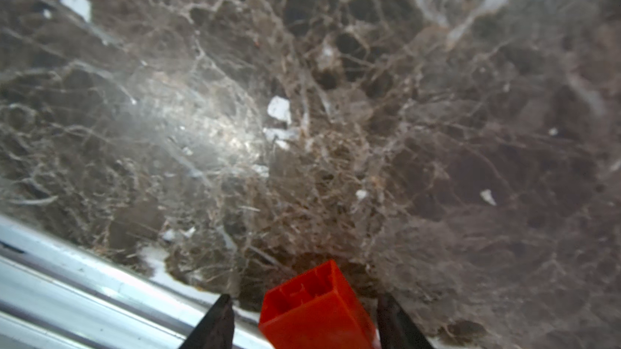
Q1. To avoid crossing, the arm entering from the image's right edge should take which object, the single red brick at [321, 335] or the metal rail at [66, 289]? Answer in JSON.
A1. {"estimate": "the single red brick"}

Q2. To slide the single red brick at [321, 335] away from the metal rail at [66, 289], which way do I push it, right or left, from the camera's view? Answer in JSON.
A2. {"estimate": "right"}

